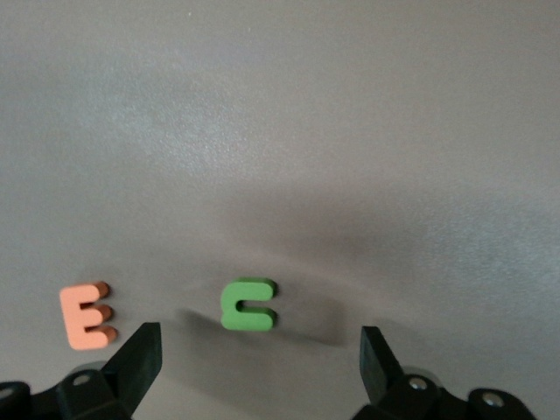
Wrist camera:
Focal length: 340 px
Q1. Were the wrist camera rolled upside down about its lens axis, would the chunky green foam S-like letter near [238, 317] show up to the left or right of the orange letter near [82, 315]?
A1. left

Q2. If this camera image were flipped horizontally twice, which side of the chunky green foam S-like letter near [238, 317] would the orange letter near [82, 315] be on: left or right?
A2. left

